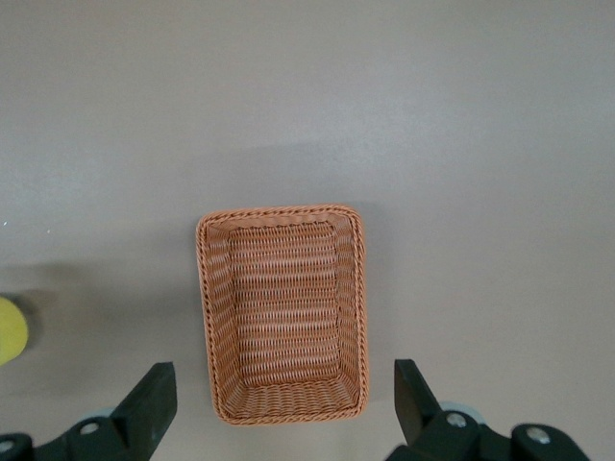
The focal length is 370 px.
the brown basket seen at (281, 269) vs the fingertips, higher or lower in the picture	higher
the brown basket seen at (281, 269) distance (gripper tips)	0.446 m
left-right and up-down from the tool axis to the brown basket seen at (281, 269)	0.032 m to the left, 0.053 m down
